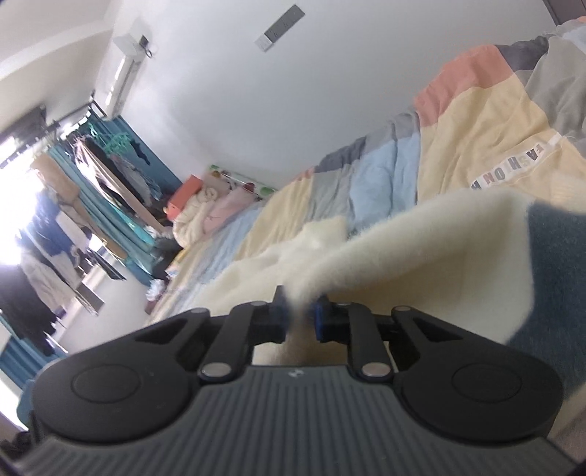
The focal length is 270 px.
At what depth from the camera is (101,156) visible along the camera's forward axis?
1.436m

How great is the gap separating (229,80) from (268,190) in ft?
2.791

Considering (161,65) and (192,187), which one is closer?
(161,65)

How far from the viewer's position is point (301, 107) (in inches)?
60.45

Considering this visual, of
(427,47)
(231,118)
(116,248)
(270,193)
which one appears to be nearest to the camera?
(427,47)

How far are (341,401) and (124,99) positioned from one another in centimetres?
266.6

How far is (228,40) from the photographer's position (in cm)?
135.5

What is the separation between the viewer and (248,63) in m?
1.432

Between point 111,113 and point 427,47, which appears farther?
point 111,113

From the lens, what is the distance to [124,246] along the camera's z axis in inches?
58.10

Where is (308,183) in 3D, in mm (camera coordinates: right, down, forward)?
(25, -102, 660)

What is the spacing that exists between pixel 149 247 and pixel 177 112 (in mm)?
1044

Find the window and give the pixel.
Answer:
[15,176]

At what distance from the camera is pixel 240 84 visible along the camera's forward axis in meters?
1.546

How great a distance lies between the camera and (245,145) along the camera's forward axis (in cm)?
185.9

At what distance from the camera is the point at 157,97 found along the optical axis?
1.793 metres

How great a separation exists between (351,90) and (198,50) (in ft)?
3.394

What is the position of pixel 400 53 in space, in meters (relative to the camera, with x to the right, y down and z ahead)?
(0.527, -0.883, 1.128)
